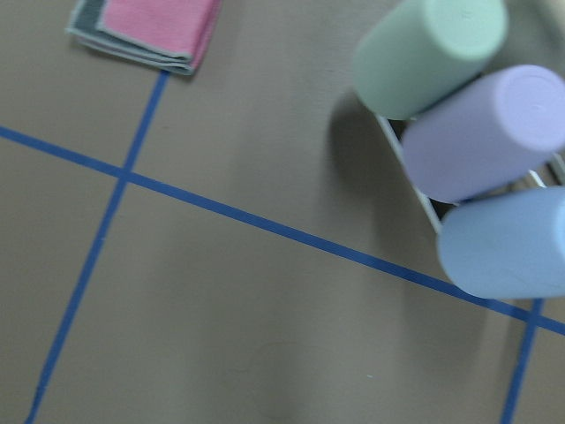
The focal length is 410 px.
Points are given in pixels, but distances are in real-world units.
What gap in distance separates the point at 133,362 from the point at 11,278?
0.14 metres

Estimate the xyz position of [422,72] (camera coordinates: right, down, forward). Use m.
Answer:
(0.093, -0.092, 0.272)

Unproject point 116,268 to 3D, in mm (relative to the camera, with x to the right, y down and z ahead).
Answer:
(-157, 54, 385)

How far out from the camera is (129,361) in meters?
0.38

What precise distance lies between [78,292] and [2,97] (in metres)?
0.21

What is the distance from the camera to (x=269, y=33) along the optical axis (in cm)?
40.8

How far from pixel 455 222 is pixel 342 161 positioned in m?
0.13

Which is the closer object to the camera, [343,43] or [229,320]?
[229,320]

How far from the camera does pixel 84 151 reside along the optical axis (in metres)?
0.40

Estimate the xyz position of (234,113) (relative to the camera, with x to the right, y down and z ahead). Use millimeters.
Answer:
(-47, -95, 399)

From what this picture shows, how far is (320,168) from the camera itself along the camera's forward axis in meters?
0.39

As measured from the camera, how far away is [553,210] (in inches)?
8.98

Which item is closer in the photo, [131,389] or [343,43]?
[131,389]

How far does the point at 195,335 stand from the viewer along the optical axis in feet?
1.23

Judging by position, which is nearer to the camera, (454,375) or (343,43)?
(454,375)

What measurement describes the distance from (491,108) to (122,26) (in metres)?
0.34

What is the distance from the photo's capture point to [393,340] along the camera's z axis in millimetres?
372

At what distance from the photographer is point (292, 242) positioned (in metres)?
0.38

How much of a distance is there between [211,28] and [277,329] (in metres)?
0.30

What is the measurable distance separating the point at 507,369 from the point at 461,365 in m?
0.04

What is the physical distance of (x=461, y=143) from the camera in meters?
0.26
